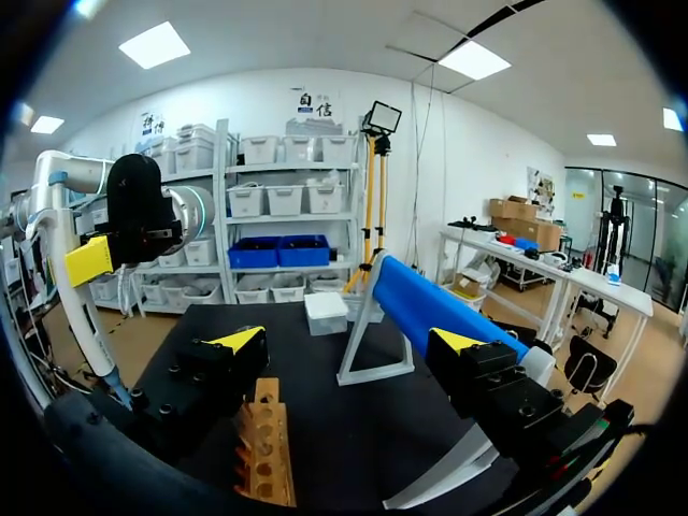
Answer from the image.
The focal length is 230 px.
The photo places point x=439, y=142 at a depth of 8 feet.
From point x=287, y=184 to point x=368, y=358 it is 6 feet.
Measured from the camera, the farther of point x=368, y=358 and point x=255, y=232 is point x=255, y=232.
Along the camera's viewing axis, point x=378, y=261 is 1 foot out.
